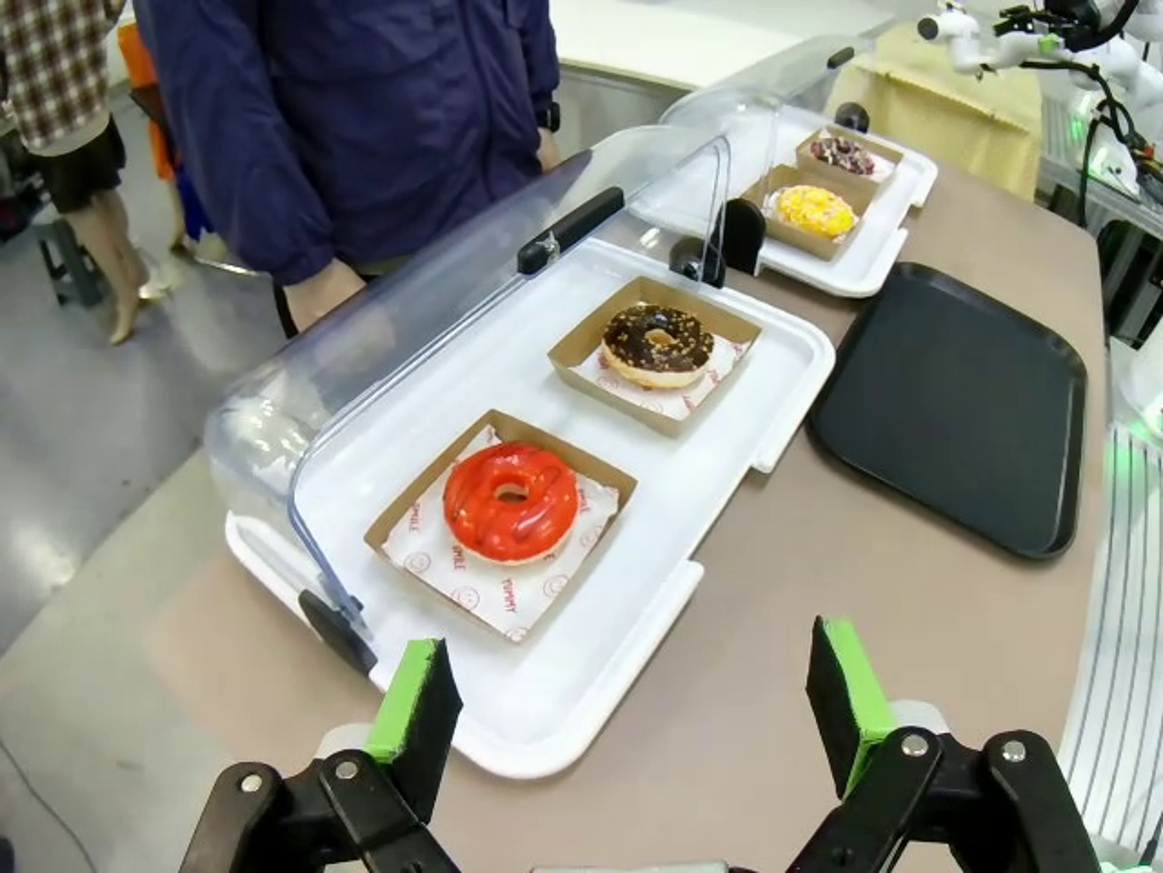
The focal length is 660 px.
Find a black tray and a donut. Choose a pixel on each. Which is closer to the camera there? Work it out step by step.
Black tray: pixel (951, 399), depth ≈ 55.3 cm
Donut: pixel (511, 495), depth ≈ 46.4 cm
Compare the depths: 46.4 < 55.3
Closer to the camera: donut
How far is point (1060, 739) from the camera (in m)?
0.344
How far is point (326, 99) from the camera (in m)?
0.543
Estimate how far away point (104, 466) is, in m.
1.654
